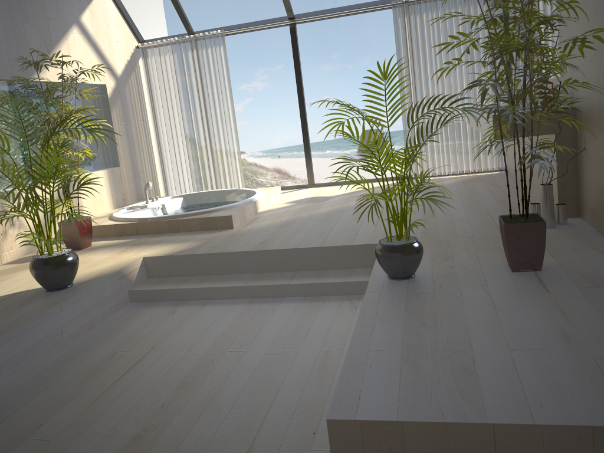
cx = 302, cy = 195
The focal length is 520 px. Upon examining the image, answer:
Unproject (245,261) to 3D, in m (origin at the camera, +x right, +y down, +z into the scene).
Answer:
(-0.42, 0.49, 3.85)

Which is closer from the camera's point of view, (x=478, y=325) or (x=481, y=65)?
(x=478, y=325)

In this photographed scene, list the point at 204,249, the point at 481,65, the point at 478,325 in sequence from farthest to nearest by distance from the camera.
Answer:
the point at 481,65, the point at 204,249, the point at 478,325

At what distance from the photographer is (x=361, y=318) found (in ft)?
7.75

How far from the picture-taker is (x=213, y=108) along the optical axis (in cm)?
677

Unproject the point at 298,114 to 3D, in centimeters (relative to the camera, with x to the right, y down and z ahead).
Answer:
(-12, -257, 1668)

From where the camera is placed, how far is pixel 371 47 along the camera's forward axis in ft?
53.1

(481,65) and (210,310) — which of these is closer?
(210,310)

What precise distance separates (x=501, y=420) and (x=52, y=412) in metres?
1.96

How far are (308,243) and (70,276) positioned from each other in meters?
1.62

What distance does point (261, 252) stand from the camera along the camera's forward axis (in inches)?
150

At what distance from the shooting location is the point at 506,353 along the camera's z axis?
1.89 metres

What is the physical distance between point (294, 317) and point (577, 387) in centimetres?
179

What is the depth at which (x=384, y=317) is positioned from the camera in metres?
2.34

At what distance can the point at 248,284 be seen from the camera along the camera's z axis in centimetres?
361

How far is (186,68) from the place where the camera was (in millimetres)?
6736

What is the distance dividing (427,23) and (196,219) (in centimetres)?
347

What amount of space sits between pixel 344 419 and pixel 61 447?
1248mm

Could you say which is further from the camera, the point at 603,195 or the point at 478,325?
the point at 603,195

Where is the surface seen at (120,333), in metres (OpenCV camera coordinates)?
(-1.13, 0.86, 3.24)

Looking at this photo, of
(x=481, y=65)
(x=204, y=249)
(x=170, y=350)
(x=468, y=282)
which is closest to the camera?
(x=468, y=282)

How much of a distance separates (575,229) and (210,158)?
4664mm

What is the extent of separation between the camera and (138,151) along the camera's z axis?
6.64 meters
